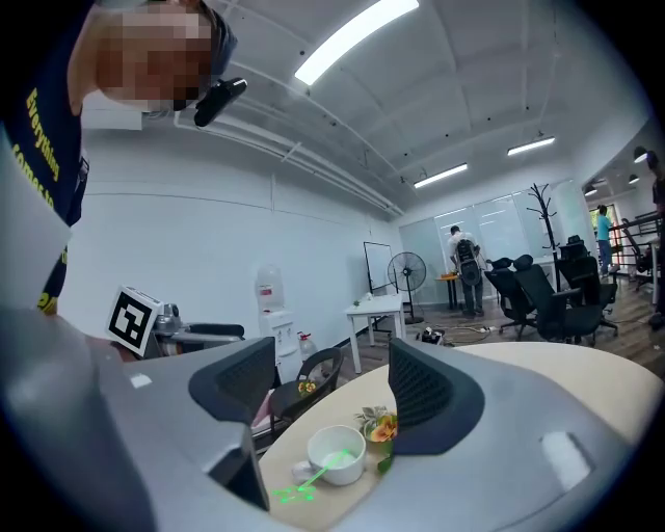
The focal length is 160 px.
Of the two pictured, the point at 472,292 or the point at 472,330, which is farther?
the point at 472,292

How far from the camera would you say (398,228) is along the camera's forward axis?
179.26 inches

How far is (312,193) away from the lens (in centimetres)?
254.1

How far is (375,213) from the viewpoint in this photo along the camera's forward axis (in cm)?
409.2

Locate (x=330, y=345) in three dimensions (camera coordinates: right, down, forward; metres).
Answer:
(-0.010, 1.261, 2.248)

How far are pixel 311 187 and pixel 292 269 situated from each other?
4.929 ft

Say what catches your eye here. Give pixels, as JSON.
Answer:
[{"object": "green star stick", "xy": [323, 470]}]

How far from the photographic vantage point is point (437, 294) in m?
3.824

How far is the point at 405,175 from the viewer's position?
3.682m

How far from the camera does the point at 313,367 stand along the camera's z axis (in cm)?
106.5

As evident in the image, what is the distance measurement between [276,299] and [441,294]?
424.2 cm

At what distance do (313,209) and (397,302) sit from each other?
188.1 centimetres

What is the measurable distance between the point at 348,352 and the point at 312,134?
129.14 inches

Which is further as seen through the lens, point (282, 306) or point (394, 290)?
point (394, 290)

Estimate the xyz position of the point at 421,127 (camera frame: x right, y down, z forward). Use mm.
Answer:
(1786, -2714, 2278)

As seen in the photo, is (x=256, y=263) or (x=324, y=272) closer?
(x=256, y=263)

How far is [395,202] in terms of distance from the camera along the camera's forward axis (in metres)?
4.524

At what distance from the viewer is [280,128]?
2.015 metres
